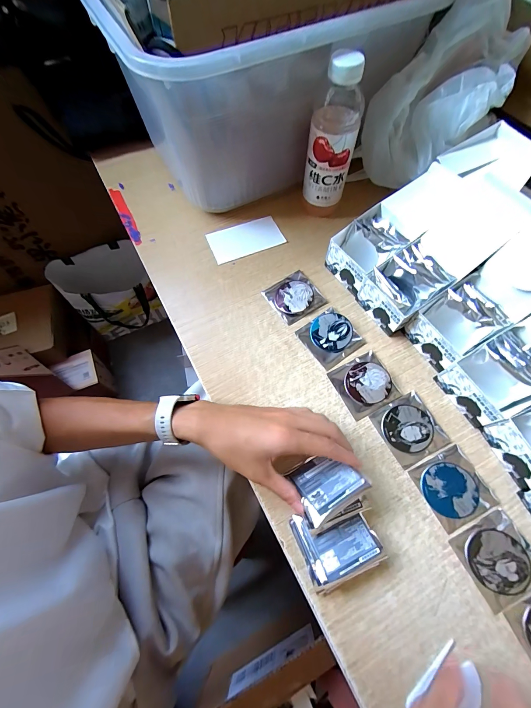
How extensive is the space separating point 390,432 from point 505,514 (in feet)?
0.458

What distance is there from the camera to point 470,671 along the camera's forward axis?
0.900 ft

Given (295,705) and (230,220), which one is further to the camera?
(295,705)

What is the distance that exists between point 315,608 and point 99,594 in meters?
0.222

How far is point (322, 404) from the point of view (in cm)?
38.0

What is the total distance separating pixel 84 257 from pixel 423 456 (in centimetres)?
128.6

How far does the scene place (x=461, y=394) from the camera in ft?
1.166

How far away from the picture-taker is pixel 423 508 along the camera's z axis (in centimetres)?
33.1

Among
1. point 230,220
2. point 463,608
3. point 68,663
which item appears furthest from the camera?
point 230,220

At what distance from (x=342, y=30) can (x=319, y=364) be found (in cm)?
36.9

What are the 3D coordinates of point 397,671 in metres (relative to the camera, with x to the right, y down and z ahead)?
(0.123, 0.295, 0.279)

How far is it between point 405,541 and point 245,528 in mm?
245

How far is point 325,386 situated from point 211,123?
0.377 meters

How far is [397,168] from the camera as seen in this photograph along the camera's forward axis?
0.467 m

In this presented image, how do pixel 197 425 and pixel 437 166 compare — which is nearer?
pixel 197 425

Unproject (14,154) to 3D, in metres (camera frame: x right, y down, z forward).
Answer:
(-0.716, -0.568, 0.855)

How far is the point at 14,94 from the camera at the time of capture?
0.731 m

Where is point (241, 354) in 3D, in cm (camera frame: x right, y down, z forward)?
(-3.3, 0.0, 41.4)

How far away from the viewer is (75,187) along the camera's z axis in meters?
0.945

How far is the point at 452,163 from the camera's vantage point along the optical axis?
16.04 inches

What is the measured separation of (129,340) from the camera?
134.3 cm

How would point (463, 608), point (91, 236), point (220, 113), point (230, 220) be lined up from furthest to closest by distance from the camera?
1. point (91, 236)
2. point (230, 220)
3. point (220, 113)
4. point (463, 608)

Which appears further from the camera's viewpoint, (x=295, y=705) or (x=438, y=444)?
(x=295, y=705)
